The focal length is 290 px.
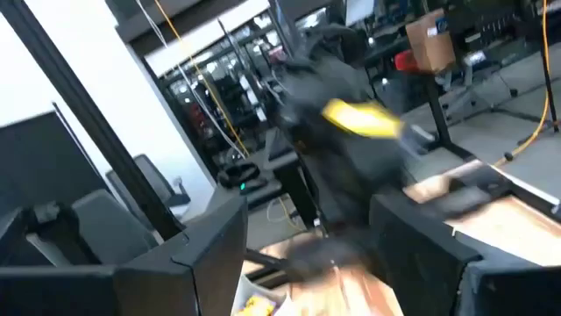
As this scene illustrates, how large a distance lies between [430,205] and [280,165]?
0.54 m

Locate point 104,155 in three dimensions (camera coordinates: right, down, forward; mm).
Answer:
(-370, -4, 576)

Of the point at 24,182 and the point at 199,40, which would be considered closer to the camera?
the point at 24,182

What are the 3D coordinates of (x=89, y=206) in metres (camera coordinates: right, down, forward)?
(-1.141, 0.285, 1.640)

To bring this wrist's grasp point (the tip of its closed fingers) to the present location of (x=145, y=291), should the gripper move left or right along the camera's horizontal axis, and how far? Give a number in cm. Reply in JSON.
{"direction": "left", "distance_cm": 3.2}

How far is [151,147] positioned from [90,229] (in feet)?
6.12

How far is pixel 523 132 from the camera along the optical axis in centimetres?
220.1

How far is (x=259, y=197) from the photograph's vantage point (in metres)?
1.12

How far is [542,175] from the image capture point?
1728 mm

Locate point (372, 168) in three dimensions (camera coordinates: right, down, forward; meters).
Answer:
(0.068, 0.008, 0.224)

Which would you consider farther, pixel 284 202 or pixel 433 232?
pixel 284 202

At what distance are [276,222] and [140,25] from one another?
2.62 metres

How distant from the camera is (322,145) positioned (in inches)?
10.31

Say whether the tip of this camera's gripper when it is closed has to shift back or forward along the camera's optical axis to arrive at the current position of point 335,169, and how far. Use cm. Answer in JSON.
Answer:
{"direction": "forward", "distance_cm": 14.8}

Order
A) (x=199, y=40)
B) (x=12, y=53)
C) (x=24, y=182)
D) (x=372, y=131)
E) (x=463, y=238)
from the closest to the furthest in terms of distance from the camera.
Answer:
(x=463, y=238)
(x=372, y=131)
(x=24, y=182)
(x=12, y=53)
(x=199, y=40)

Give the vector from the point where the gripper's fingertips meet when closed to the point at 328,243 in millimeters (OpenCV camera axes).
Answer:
(97, 200, 614)

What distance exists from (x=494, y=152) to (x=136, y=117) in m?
3.53

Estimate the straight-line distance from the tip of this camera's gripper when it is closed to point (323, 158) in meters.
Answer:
0.16

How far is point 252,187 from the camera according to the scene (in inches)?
46.14

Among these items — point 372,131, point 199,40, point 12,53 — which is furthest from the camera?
point 199,40

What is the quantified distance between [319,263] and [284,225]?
2.00 meters

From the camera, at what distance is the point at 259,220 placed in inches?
116.06

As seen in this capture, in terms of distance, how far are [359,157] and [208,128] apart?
12.139 ft

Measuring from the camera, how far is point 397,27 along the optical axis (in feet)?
10.98

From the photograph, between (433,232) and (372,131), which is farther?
(372,131)

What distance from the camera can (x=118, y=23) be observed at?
314.0 cm

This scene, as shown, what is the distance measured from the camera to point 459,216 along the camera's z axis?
629mm
